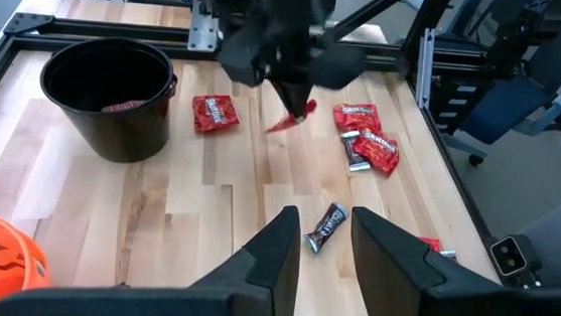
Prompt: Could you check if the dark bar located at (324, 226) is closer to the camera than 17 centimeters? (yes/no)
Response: no

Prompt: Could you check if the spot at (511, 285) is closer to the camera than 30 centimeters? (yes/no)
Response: no

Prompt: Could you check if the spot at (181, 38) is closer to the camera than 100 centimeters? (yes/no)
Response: yes

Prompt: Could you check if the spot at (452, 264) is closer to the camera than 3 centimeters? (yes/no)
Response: no

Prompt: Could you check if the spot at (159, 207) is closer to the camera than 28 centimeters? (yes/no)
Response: no

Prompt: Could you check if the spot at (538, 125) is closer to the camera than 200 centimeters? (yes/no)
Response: yes

